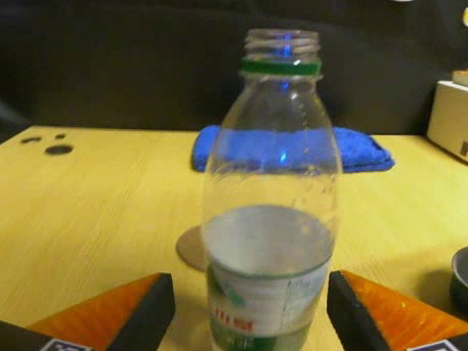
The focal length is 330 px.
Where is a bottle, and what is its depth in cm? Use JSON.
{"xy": [269, 206], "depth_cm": 11.5}
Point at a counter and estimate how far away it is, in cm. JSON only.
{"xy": [29, 226], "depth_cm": 27.4}
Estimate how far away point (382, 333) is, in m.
0.09
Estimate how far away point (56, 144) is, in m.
0.48
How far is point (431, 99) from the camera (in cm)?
62.2
